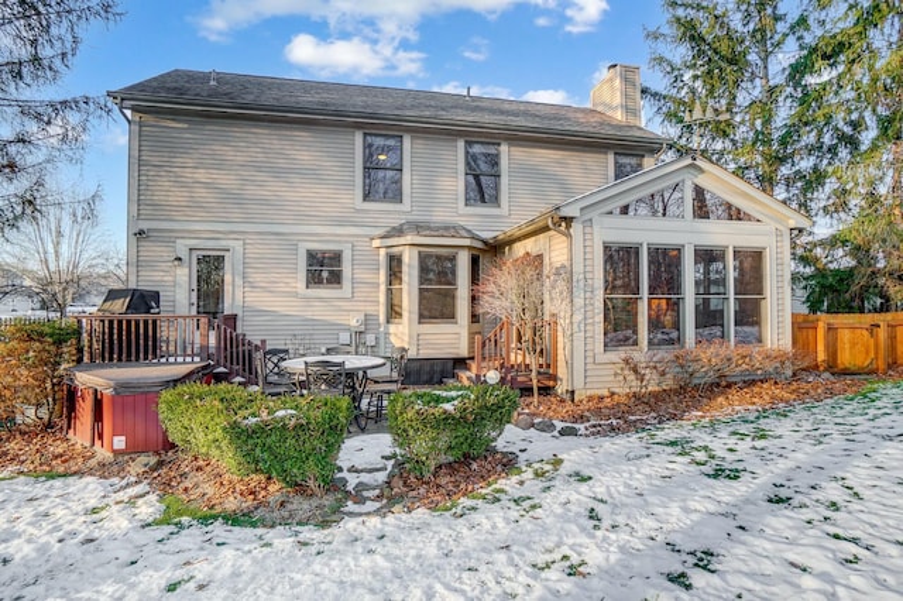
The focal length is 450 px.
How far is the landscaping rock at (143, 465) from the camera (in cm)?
541.2
